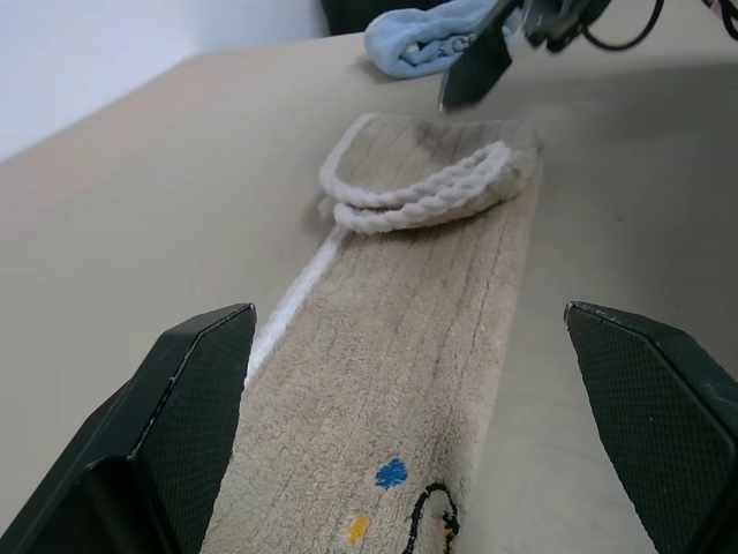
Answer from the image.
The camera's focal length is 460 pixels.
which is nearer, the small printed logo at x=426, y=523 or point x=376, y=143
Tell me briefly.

It's the small printed logo at x=426, y=523.

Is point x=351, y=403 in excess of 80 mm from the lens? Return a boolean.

true

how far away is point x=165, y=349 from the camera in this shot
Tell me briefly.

That's 73 mm.

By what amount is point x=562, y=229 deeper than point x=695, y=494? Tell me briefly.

Point x=562, y=229 sits 175 mm further back.

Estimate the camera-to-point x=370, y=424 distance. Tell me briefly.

Approximately 166 mm.

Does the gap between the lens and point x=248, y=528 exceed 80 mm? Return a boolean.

true

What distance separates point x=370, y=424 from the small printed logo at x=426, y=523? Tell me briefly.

roughly 40 mm

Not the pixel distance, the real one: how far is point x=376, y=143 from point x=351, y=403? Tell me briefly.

~190 mm

